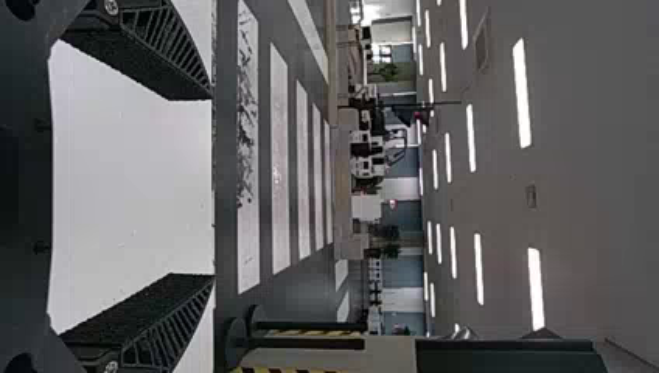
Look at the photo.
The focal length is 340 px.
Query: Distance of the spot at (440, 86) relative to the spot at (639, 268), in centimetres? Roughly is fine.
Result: 765 centimetres
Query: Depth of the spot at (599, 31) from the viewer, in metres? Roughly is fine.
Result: 2.54 metres
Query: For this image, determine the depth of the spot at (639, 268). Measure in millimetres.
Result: 2214 millimetres
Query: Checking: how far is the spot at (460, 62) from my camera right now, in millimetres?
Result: 6879 millimetres
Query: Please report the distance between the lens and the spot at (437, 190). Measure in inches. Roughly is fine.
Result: 406 inches
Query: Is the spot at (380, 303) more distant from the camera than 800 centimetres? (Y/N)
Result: Y
